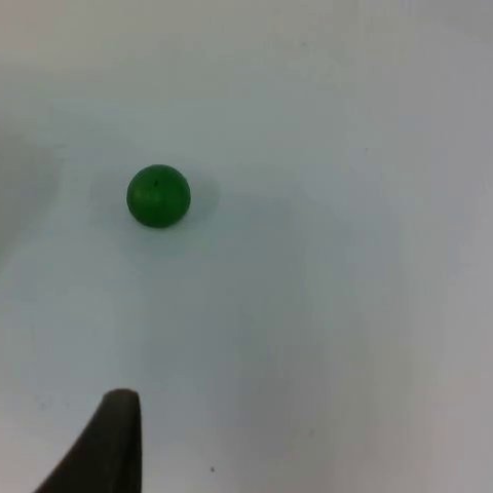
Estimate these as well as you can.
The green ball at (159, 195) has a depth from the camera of 0.421 m.
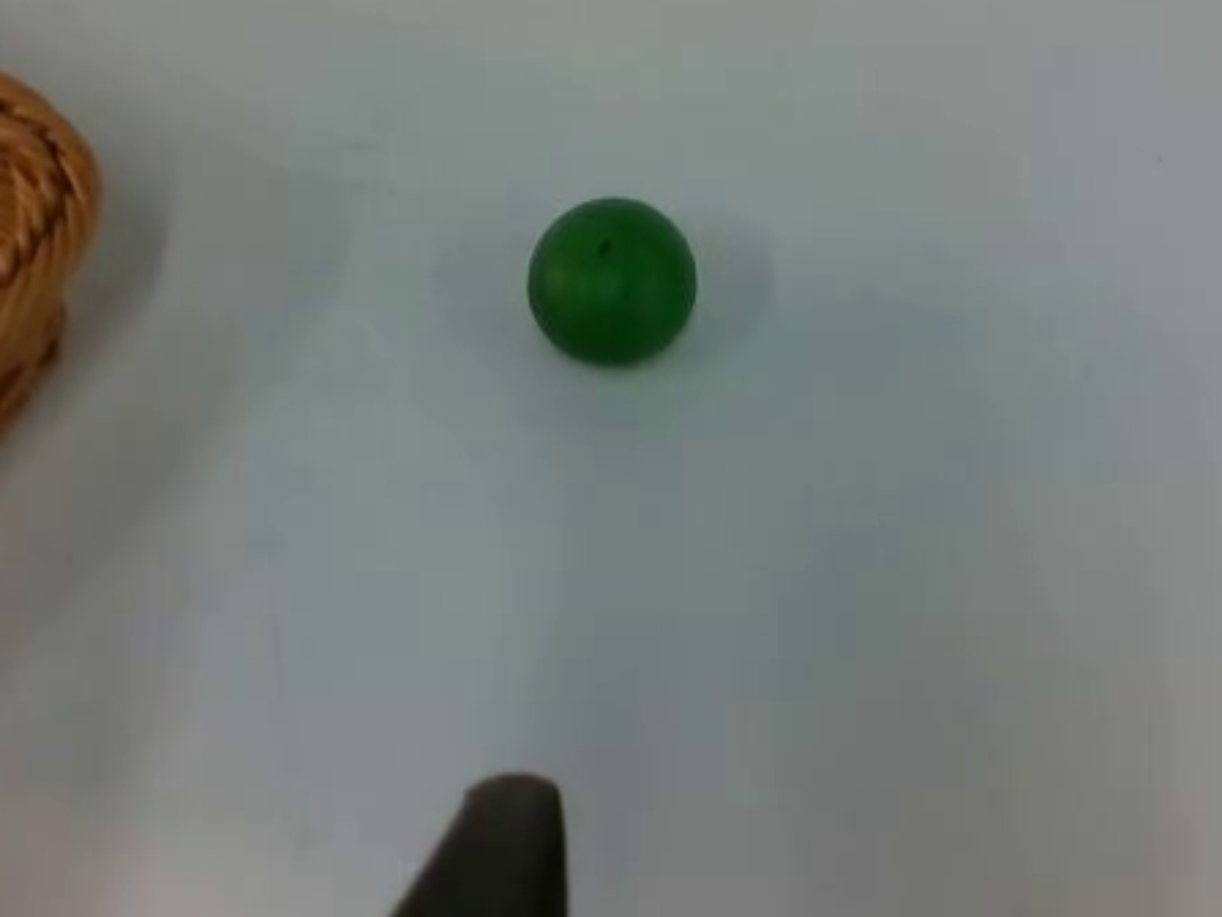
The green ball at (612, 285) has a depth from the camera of 0.423 m.
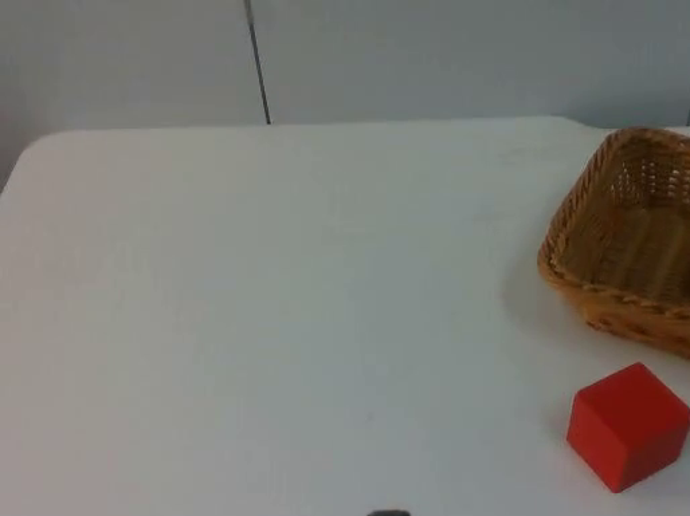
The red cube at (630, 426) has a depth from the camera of 0.464 m.
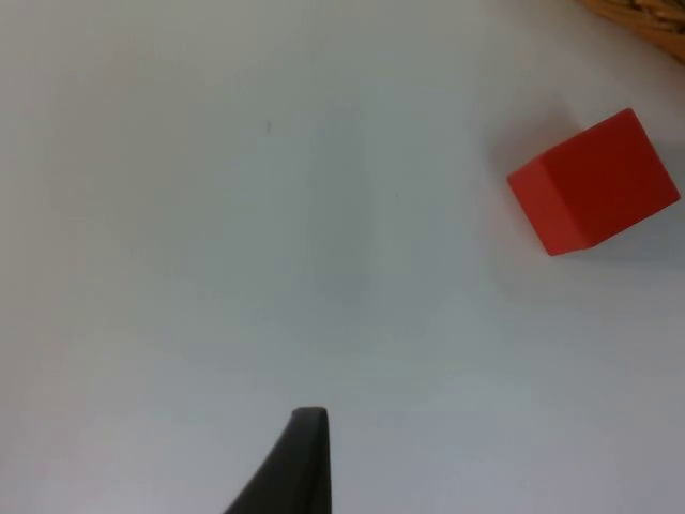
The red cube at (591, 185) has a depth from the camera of 0.298 m.
